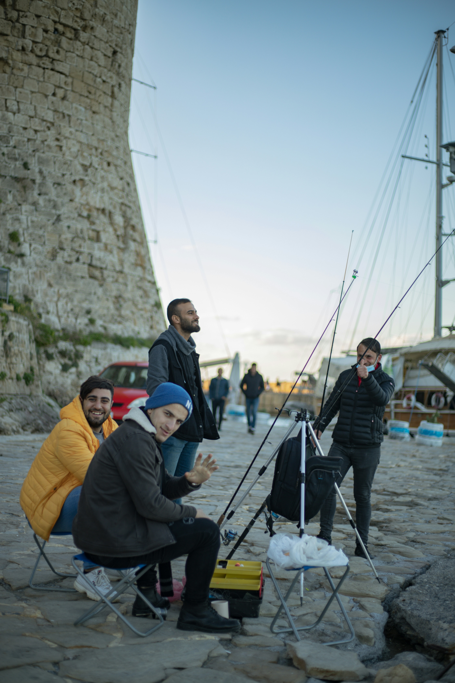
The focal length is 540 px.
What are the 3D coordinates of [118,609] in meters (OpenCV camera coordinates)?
(-0.62, 1.51, 3.05)

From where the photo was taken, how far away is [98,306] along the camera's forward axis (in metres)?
16.2

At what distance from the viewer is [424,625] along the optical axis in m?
2.97

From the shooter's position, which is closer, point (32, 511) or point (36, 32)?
point (32, 511)

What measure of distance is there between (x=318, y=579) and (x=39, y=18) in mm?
16638

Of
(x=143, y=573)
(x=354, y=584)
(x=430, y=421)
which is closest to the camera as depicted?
(x=143, y=573)

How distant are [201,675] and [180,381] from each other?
6.72 ft

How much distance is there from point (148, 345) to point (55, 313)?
3329mm

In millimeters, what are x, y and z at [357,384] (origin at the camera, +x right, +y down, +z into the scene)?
(1101, 367, 4590)

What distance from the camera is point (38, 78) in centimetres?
1527

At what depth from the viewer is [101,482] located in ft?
8.82

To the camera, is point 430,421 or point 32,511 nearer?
point 32,511

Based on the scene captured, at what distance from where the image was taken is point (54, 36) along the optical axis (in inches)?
605

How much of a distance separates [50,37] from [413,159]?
1395cm

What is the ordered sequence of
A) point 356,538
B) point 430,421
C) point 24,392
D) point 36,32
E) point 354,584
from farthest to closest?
1. point 430,421
2. point 36,32
3. point 24,392
4. point 356,538
5. point 354,584

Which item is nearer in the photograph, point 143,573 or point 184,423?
point 143,573

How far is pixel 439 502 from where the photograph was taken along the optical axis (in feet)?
21.2

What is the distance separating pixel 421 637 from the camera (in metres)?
2.91

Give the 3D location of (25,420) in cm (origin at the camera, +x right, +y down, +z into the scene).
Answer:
(-416, 162, 1112)

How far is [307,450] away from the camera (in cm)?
376

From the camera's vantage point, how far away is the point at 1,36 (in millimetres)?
14820

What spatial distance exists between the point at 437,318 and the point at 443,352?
151 centimetres

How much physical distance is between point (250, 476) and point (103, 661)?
5291 millimetres
